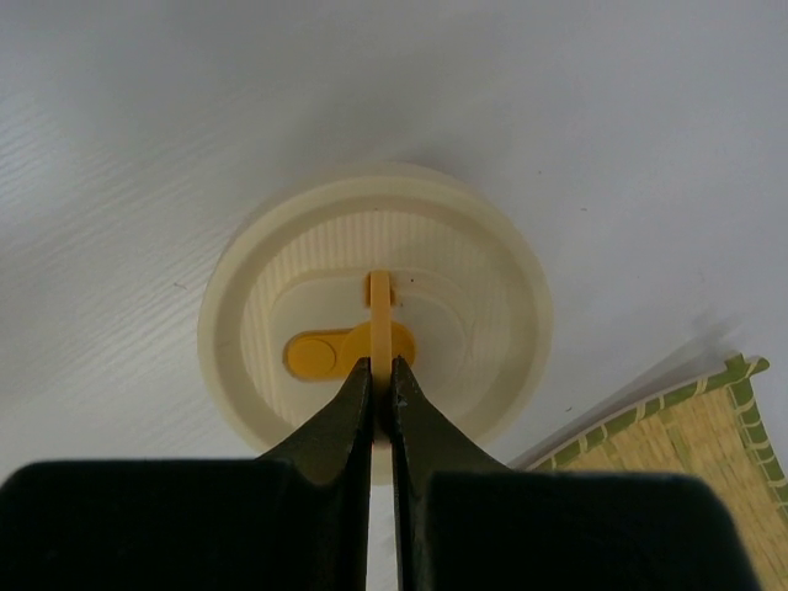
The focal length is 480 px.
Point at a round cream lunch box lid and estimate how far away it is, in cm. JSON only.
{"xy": [472, 296], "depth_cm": 15.0}
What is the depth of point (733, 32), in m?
0.242
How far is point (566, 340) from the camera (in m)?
0.254
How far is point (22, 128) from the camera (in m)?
0.209
